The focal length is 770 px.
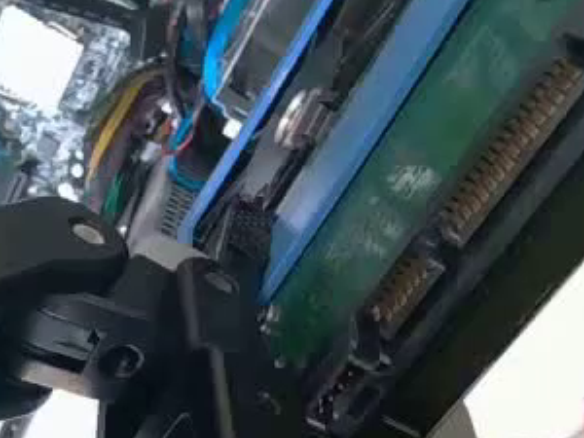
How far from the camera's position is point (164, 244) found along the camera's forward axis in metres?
0.127

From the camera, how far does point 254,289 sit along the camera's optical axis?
0.413 ft

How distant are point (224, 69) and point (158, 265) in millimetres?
210

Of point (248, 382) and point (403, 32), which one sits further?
point (403, 32)

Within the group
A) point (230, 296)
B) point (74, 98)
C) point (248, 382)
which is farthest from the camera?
point (74, 98)

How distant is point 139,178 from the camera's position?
17.12 inches

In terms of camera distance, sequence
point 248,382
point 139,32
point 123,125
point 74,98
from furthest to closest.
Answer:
point 74,98, point 123,125, point 139,32, point 248,382

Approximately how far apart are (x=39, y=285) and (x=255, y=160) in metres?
0.073

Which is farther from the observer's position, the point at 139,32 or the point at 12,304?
the point at 139,32

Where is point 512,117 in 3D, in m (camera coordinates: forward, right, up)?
(0.096, 0.027, 0.012)

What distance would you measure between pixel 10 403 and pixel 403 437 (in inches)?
2.14

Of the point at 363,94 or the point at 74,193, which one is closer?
the point at 363,94

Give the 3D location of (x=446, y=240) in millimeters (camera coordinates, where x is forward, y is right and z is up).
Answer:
(99, 20, -3)

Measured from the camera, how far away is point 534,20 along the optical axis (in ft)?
0.326

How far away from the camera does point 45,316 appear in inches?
3.96

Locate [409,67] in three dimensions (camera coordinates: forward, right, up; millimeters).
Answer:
(119, 18, 23)

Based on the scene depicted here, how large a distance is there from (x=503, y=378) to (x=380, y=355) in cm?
48.6

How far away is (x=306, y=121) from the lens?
0.153 meters

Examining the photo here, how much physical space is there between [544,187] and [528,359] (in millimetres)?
492

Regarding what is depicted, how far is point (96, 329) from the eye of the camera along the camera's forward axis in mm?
106

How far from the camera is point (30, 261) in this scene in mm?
95

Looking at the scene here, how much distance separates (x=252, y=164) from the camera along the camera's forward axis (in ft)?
0.536
